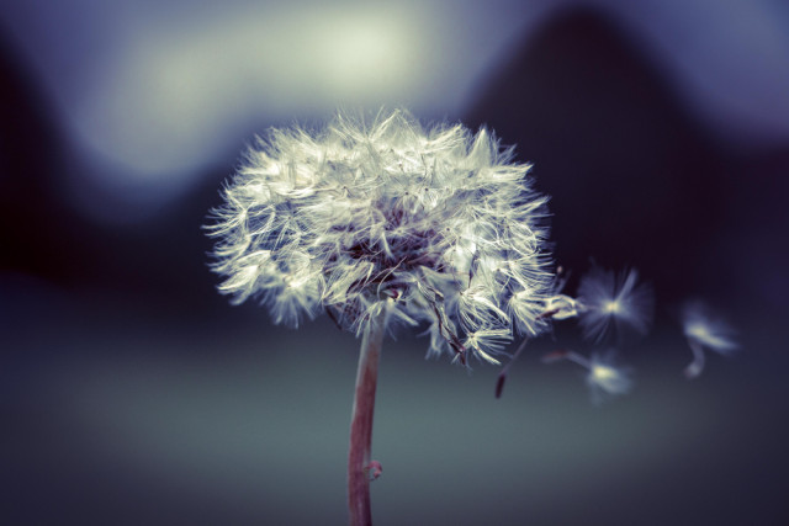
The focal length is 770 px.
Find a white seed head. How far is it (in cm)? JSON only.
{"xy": [388, 232], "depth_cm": 8.7}
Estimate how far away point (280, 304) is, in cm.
10.4
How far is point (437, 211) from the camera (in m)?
0.089
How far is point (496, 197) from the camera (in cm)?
9.5
